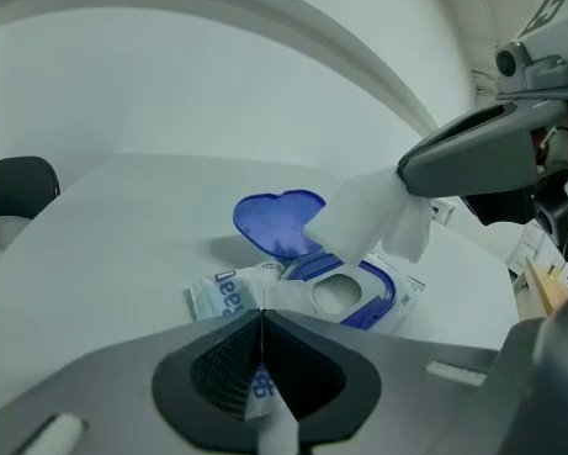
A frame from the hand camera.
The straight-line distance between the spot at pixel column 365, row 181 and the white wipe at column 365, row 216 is 2.4cm.
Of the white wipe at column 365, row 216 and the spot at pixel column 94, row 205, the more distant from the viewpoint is the spot at pixel column 94, row 205.
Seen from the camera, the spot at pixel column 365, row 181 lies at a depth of 12.0cm.
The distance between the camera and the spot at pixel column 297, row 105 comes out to 79.4cm.
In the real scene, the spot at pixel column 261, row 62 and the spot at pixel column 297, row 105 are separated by 26.0cm, point to point.
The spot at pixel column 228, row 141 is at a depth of 71.6cm.
